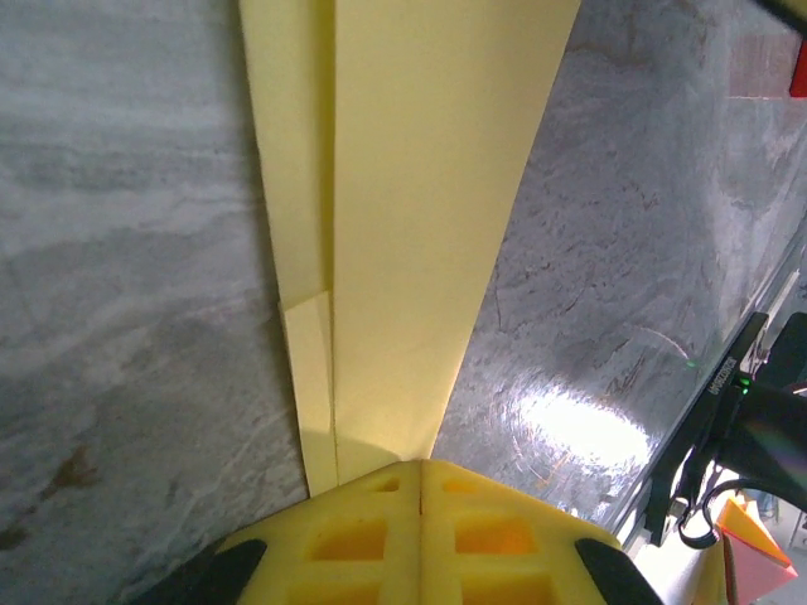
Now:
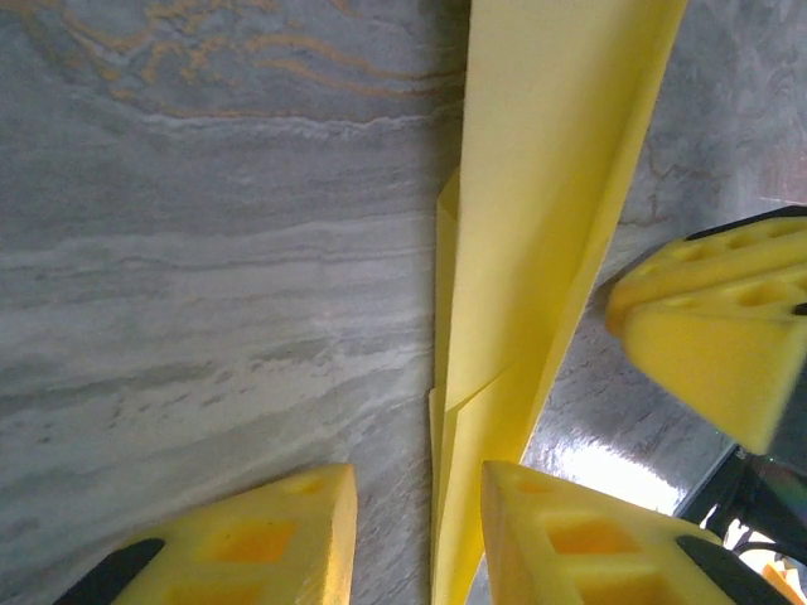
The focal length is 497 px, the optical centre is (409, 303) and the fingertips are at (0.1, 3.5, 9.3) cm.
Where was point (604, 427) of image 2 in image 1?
[574, 359]
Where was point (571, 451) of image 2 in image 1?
[533, 393]
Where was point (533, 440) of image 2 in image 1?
[478, 376]
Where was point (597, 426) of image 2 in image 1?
[564, 358]
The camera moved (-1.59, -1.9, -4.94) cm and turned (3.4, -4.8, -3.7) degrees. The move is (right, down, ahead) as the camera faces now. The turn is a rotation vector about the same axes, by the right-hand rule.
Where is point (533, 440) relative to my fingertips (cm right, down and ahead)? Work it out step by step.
Same point in image 1: (478, 376)
Lens distortion: small
With the camera's turn undone = (478, 376) rotated by (-3.4, 4.8, 3.7) degrees = (516, 414)
Parallax in y = 414 - 440 = -26 px
Pixels from centre = 414 - 303 = 111 px
Depth = (focal length * move down - pixels from centre * move ahead) / parallax = (497 * (-1.9) - 111 * (-4.94)) / (-26) = (-944.3 - (-548.34)) / (-26) = -395.96 / (-26) = 15.2 cm
Right of the camera = (x - centre x) * depth / focal length = (533 - 409) * 15.2 / 497 = 3.8 cm
Down from the camera = (y - centre y) * depth / focal length = (440 - 303) * 15.2 / 497 = 4.2 cm
Offset = (right, down, depth) - fingertips = (3.8, 4.2, 15.2) - (0.1, 3.5, 9.3) = (3.7, 0.7, 5.9) cm
Between the fingers? no
